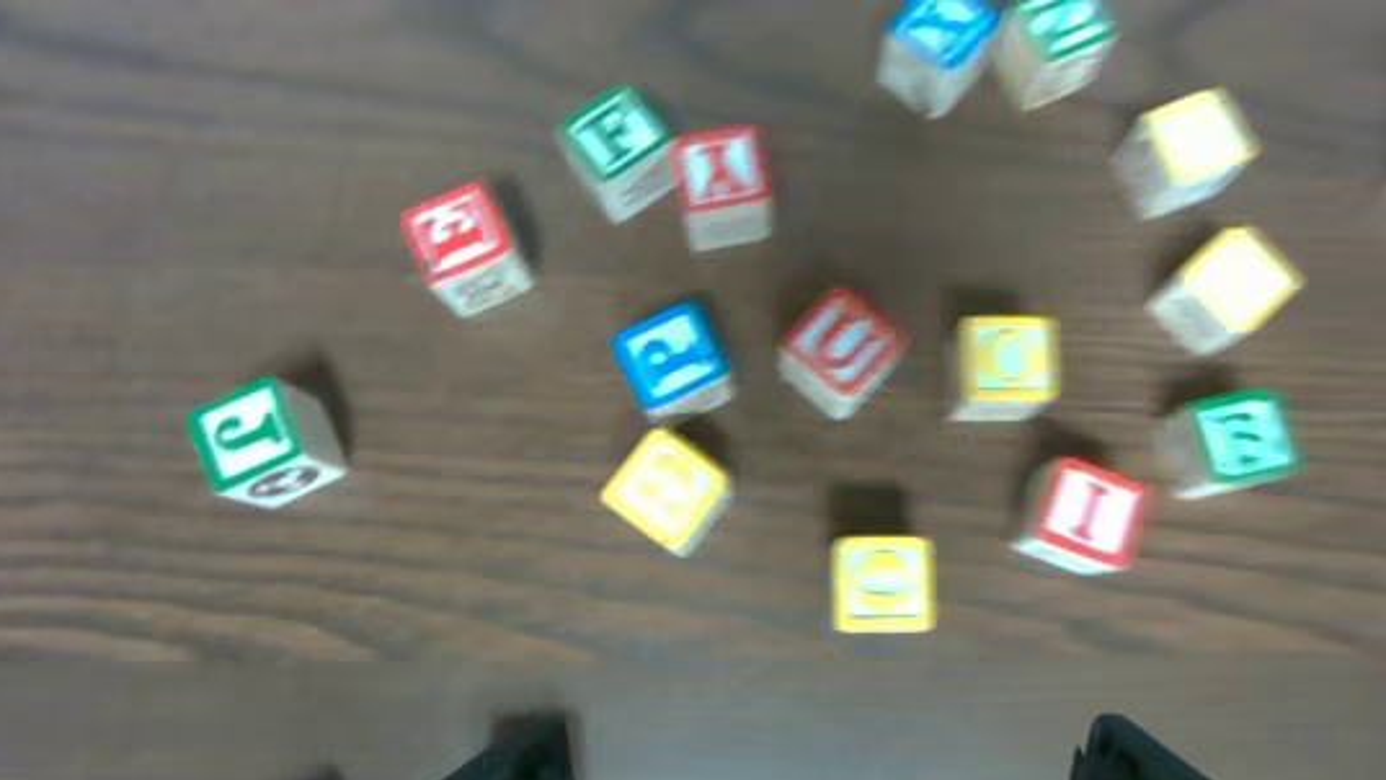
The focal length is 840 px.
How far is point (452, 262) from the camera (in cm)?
28.2
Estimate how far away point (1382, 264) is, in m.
0.33
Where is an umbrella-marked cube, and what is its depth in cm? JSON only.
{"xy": [1235, 282], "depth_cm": 29.4}
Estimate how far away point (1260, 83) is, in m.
0.34
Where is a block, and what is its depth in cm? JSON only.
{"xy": [264, 437], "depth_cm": 26.7}
